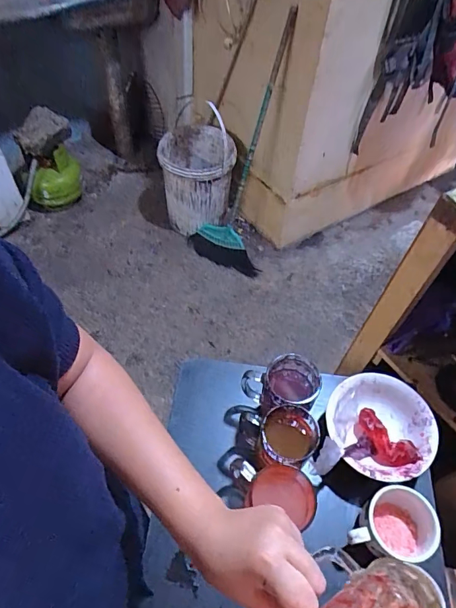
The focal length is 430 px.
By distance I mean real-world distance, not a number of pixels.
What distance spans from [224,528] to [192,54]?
5.103 feet

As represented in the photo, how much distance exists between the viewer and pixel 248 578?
0.341 meters

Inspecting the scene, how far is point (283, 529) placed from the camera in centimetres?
35.1

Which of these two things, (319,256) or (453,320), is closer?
(453,320)

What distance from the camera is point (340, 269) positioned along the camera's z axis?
5.695 ft

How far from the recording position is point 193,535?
36.6cm

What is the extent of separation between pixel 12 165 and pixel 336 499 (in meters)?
1.633

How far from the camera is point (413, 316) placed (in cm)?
77.1

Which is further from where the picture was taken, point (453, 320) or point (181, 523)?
point (453, 320)

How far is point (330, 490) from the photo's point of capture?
2.028 ft

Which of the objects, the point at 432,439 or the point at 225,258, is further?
the point at 225,258

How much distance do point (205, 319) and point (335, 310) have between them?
19.21 inches

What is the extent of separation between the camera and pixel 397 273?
2.225 ft

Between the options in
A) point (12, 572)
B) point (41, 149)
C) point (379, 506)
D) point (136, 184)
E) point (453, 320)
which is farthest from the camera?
point (136, 184)

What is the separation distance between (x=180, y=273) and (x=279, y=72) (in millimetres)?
770

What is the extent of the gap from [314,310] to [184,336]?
0.494m

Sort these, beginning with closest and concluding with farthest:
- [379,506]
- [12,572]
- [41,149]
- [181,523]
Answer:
[12,572], [181,523], [379,506], [41,149]

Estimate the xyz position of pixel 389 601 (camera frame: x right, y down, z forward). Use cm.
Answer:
(12.1, 22.2, 32.4)

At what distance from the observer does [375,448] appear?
63.6 centimetres

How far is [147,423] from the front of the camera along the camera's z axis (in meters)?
0.404

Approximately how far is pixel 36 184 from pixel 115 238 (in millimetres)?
355

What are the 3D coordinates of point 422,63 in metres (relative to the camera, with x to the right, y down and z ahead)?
(0.624, -0.772, 1.389)

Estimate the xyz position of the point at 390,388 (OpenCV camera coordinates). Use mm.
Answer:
(247, 129, 657)
